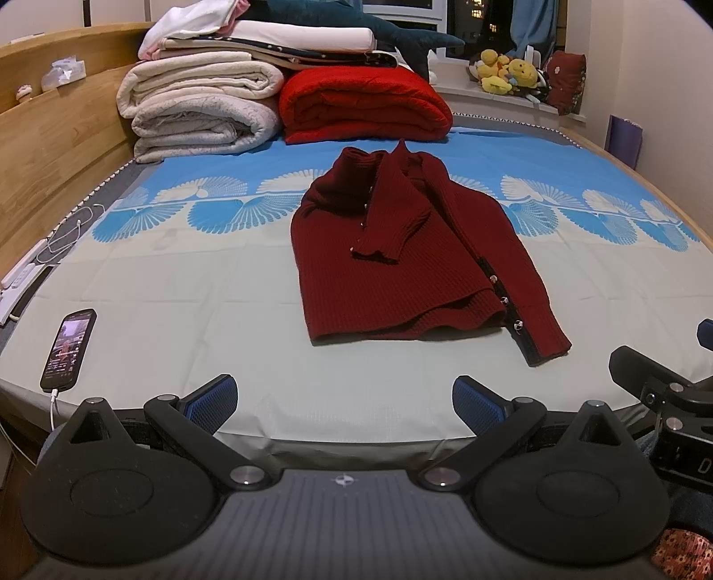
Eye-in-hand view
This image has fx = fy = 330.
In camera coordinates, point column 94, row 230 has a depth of 66.2 centimetres.
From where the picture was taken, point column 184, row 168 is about 91.3 centimetres away.
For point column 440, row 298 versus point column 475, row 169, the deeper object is point column 475, row 169.
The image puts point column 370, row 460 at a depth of 31.4 centimetres.
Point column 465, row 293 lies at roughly 43.2 centimetres from the camera.
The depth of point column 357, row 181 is 59.3 centimetres.
